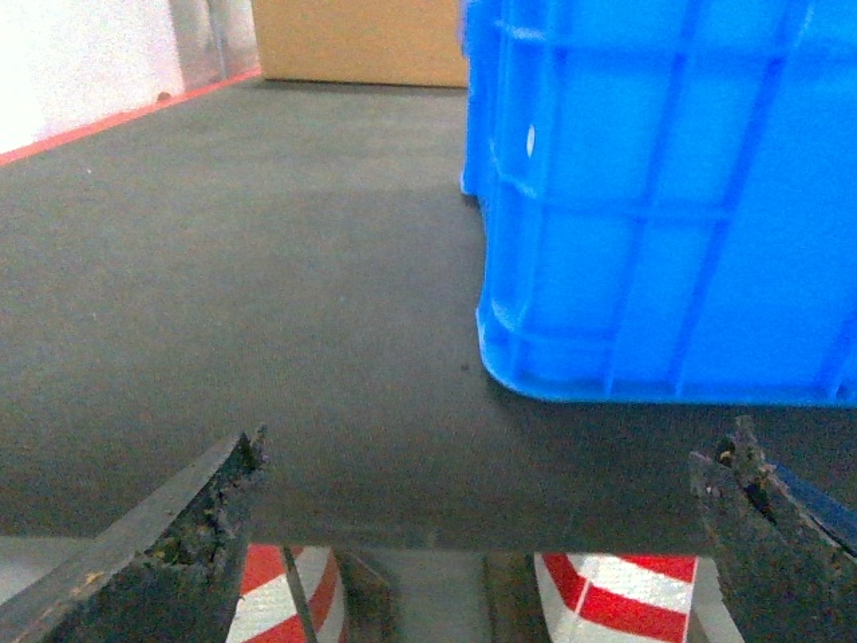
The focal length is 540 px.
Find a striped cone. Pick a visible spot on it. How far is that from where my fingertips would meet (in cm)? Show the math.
Where the fingertips would meet: at (487, 458), depth ≈ 10.0 cm
Striped cone: at (599, 599), depth ≈ 73.2 cm
Forward = object depth − fingertip depth = 73.2 − 10.0 = 63.2 cm
Right of the fingertips ≈ 20.7 cm
Down from the fingertips ≈ 33.6 cm
Total distance = √(forward² + right² + down²) = √(63.2² + 20.7² + 33.6²) = 74.5 cm
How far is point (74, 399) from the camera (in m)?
0.249
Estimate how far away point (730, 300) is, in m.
0.204
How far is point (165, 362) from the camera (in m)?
0.266
